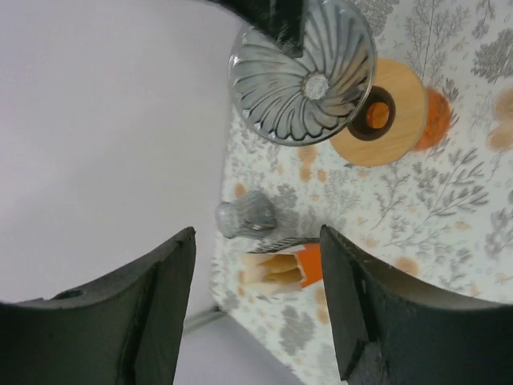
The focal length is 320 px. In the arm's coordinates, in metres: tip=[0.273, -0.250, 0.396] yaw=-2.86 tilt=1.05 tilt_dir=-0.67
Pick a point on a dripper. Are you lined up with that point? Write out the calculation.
Dripper: at (309, 76)
Spot straight below the gripper: (463, 190)
Gap right in the image ≈ -0.064 m
Gap up in the image ≈ 0.111 m
Image right, in the arm's axes = (cos(yaw), sin(yaw)) = (cos(-2.86), sin(-2.86)) = (-0.961, -0.278)
Image up, in the arm's axes = (-sin(yaw), cos(yaw)) = (0.278, -0.961)
Move = gap right × image right + gap up × image up = -0.064 × (-0.961, -0.278) + 0.111 × (0.278, -0.961) = (0.092, -0.089) m
Goal = tip + move = (0.273, -0.250) + (0.092, -0.089) = (0.365, -0.339) m
Length of the move = √(0.092² + (-0.089)²) = 0.128 m
Lined up (within 0.02 m)? 0.128 ≥ 0.02, so no
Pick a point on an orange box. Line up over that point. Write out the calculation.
Orange box: at (309, 265)
Spot straight below the gripper: (463, 190)
Gap right in the image ≈ -0.181 m
Gap up in the image ≈ -0.119 m
Image right, in the arm's axes = (cos(yaw), sin(yaw)) = (cos(-2.86), sin(-2.86)) = (-0.961, -0.278)
Image up, in the arm's axes = (-sin(yaw), cos(yaw)) = (0.278, -0.961)
Move = gap right × image right + gap up × image up = -0.181 × (-0.961, -0.278) + (-0.119) × (0.278, -0.961) = (0.141, 0.165) m
Goal = tip + move = (0.273, -0.250) + (0.141, 0.165) = (0.414, -0.085) m
Length of the move = √(0.141² + 0.165²) = 0.217 m
Lined up to begin with (within 0.02 m)? 0.217 ≥ 0.02, so no
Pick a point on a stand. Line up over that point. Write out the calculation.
Stand: at (393, 120)
Spot straight below the gripper: (463, 190)
Gap right in the image ≈ -0.038 m
Gap up in the image ≈ 0.082 m
Image right, in the arm's axes = (cos(yaw), sin(yaw)) = (cos(-2.86), sin(-2.86)) = (-0.961, -0.278)
Image up, in the arm's axes = (-sin(yaw), cos(yaw)) = (0.278, -0.961)
Move = gap right × image right + gap up × image up = -0.038 × (-0.961, -0.278) + 0.082 × (0.278, -0.961) = (0.059, -0.068) m
Goal = tip + move = (0.273, -0.250) + (0.059, -0.068) = (0.332, -0.318) m
Length of the move = √(0.059² + (-0.068)²) = 0.090 m
Lined up to begin with (within 0.02 m)? 0.090 ≥ 0.02, so no
